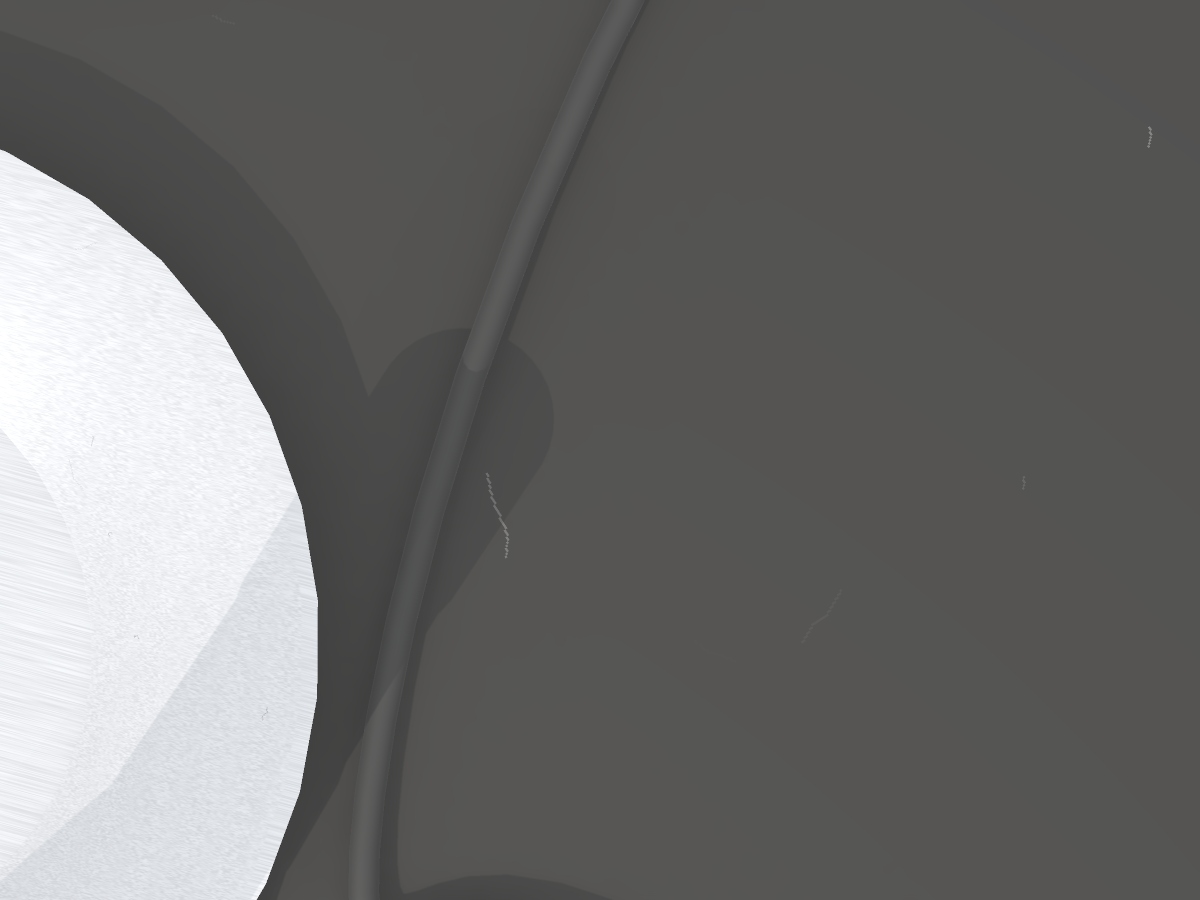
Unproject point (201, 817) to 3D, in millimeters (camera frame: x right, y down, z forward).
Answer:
(-81, 74, 805)

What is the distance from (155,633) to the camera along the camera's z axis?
812mm

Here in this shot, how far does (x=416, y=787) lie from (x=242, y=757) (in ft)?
0.125

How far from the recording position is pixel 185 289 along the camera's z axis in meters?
0.810

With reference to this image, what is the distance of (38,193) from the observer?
0.812 meters

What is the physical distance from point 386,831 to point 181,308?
11.5 centimetres

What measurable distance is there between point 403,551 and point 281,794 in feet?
0.186

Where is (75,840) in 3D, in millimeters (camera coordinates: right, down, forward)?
(-107, 80, 810)

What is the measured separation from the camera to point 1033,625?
0.821 m

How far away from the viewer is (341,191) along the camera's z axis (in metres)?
0.829

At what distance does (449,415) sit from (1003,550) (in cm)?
11.8

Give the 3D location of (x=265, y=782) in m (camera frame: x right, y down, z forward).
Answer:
(-0.067, 0.067, 0.803)

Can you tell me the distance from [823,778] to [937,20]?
0.160m

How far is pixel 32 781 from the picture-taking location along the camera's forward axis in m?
0.815

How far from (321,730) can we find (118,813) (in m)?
0.045

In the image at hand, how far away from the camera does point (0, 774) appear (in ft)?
2.673

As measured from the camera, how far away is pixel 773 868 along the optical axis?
32.17 inches

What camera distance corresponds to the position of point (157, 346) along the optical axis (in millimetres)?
811
